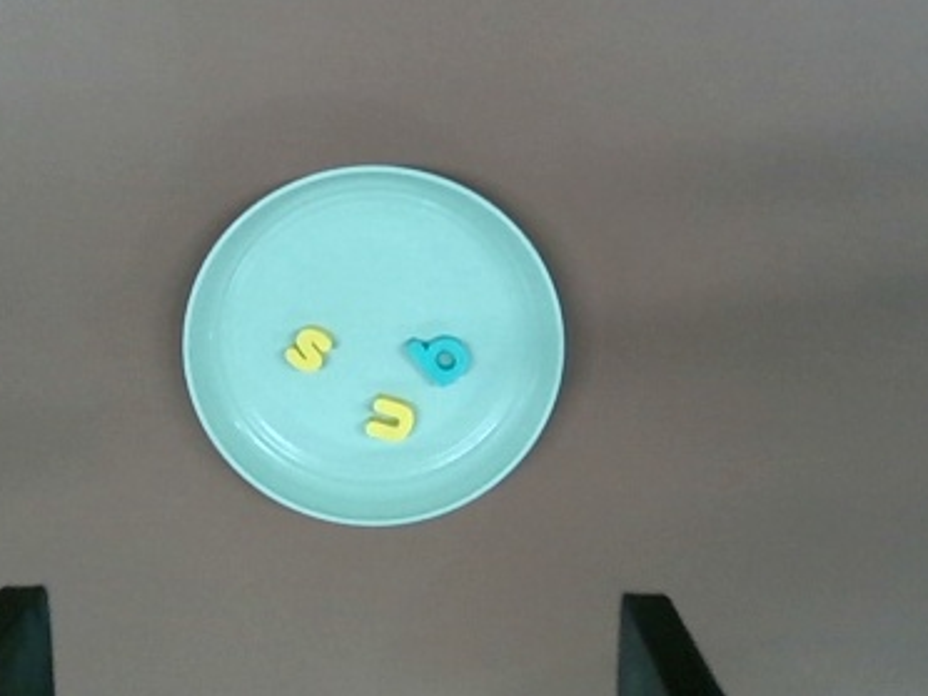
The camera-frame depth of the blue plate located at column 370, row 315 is 52 centimeters.
